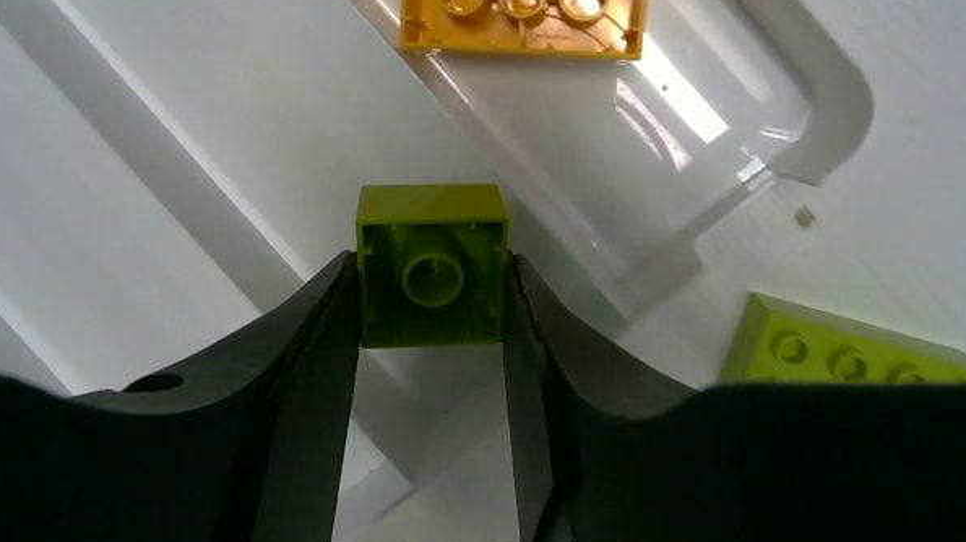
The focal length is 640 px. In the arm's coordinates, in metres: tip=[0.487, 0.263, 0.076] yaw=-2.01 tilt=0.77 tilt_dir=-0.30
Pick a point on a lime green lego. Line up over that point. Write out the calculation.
Lime green lego: pixel (431, 240)
Going straight down, the gripper lands at: (434, 268)
Gap right in the picture ~ 0.001 m
Gap up in the picture ~ 0.009 m
Picture right, in the arm's axes = (cos(yaw), sin(yaw)) = (cos(-2.01), sin(-2.01)) = (-0.425, -0.905)
Picture up, in the arm's axes = (-sin(yaw), cos(yaw)) = (0.905, -0.425)
Move = gap right * picture right + gap up * picture up = 0.001 * (-0.425, -0.905) + 0.009 * (0.905, -0.425) = (0.008, -0.005) m
Goal = tip + move = (0.487, 0.263) + (0.008, -0.005) = (0.495, 0.258) m
Length of the move = sqrt(0.008**2 + (-0.005)**2) = 0.009 m
Lined up to begin with (within 0.02 m)? 0.009 < 0.02, so yes
